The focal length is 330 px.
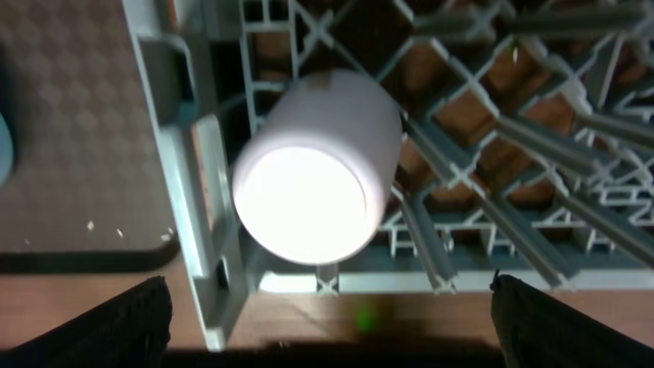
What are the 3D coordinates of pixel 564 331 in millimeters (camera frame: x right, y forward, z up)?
(50, 68, -31)

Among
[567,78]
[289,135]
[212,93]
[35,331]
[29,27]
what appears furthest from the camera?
[35,331]

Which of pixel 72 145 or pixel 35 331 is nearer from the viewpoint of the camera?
pixel 72 145

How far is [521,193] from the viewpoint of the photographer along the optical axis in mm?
227

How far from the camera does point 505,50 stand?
7.60 inches

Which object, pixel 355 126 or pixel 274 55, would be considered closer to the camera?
pixel 355 126

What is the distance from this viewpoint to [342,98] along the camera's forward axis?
0.447 feet

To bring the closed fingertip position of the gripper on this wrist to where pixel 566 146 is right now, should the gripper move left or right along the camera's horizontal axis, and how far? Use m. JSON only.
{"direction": "right", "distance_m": 0.103}

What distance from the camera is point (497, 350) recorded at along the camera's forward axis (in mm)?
291

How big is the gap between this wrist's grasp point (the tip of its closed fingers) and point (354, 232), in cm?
3.2

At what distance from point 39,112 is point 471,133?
0.281m

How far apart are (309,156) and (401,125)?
0.097 meters

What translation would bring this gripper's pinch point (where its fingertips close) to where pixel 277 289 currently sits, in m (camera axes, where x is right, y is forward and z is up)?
(-0.032, 0.136, -0.040)

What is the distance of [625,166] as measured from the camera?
0.652ft

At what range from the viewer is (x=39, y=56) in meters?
0.201

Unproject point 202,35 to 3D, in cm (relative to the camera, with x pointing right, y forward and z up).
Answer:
(-5.0, 13.5, 6.0)

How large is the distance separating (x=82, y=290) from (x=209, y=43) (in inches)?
10.12

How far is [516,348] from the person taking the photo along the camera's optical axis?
84mm

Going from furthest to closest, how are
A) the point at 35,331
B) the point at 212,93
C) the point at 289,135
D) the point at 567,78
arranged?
the point at 35,331 > the point at 567,78 > the point at 212,93 > the point at 289,135

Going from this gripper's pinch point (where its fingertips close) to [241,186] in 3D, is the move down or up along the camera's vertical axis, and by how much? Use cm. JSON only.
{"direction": "up", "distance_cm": 3.3}

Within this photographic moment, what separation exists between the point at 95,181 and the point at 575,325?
27.2 centimetres

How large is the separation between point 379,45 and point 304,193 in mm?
118

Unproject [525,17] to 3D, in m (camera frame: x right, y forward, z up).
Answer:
(0.101, 0.163, 0.082)

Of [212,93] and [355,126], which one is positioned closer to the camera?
[355,126]

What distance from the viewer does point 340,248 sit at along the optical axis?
124mm

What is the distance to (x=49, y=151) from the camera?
0.739ft

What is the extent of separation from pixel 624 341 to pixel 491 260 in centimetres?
18.4
